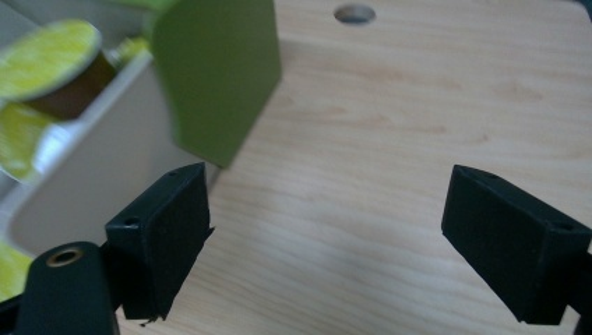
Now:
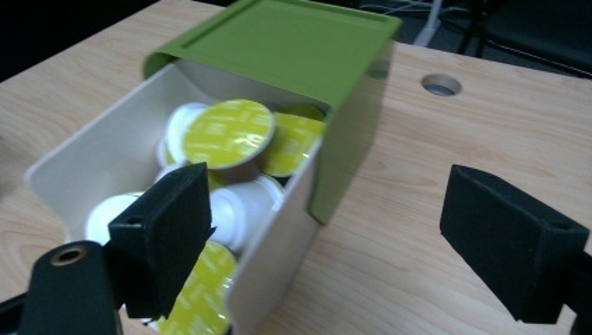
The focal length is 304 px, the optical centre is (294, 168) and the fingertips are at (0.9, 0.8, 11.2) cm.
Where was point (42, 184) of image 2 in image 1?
out of view
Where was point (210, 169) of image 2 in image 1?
[26, 102]
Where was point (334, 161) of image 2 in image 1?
[199, 85]
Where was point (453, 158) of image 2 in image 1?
[364, 84]
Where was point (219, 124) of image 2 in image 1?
[35, 51]
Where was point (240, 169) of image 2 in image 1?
[69, 101]
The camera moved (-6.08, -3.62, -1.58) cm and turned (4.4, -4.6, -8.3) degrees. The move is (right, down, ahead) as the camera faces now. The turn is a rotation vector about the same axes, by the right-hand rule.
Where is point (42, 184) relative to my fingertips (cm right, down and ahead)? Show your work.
Match in image 1: out of view, so can't triangulate
Depth ≈ 16.8 cm
Right of the camera ≈ -14.1 cm
Down from the camera ≈ 0.9 cm
Offset = (right, down, depth) − fingertips = (-14.1, 0.9, 16.8) − (0.9, 0.8, 11.2) = (-15.0, 0.1, 5.6) cm
Between the fingers? no
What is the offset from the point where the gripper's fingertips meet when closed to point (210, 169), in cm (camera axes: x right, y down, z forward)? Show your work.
Match in image 1: (26, 102)
Lens distortion: small
With the camera's turn undone = (26, 102) rotated by (-4.4, 4.6, 8.3) degrees = (80, 96)
Shift in x = 80 − 210 = -130 px
Pixels from centre = 80 − 294 = -214 px
Depth = (focal length × move right − pixels from centre × move ahead) / shift = (304 × (-6.08) − (-214) × (-1.58)) / (-130) = (-1848.32 − 338.12) / (-130) = -2186.44 / (-130) = 16.8 cm
Right of the camera = (x − centre x) × depth / focal length = (210 − 294) × 16.8 / 304 = -4.6 cm
Down from the camera = (y − centre y) × depth / focal length = (169 − 168) × 16.8 / 304 = 0.1 cm
Offset = (right, down, depth) − fingertips = (-4.6, 0.1, 16.8) − (0.9, 0.8, 11.2) = (-5.5, -0.7, 5.6) cm
Between the fingers? no
